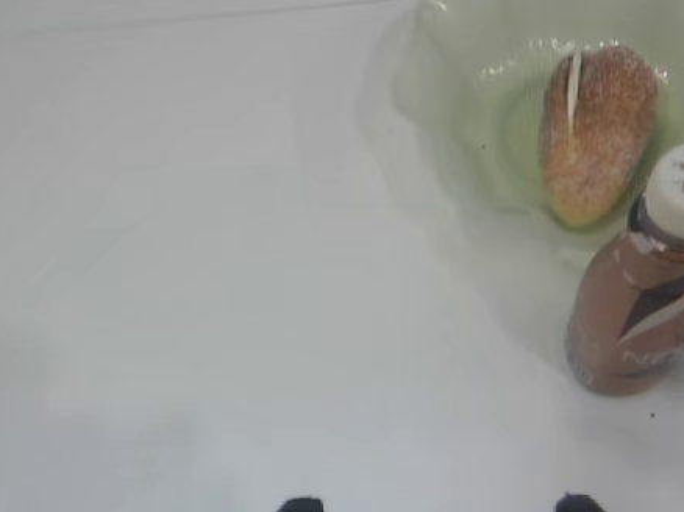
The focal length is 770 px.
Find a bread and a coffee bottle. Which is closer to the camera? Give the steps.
Bread: at (600, 110), depth ≈ 40.7 cm
Coffee bottle: at (642, 303), depth ≈ 31.7 cm
Depths: 31.7 < 40.7
Closer: coffee bottle
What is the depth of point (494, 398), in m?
0.41
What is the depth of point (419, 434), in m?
0.40
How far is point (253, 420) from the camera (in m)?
0.41
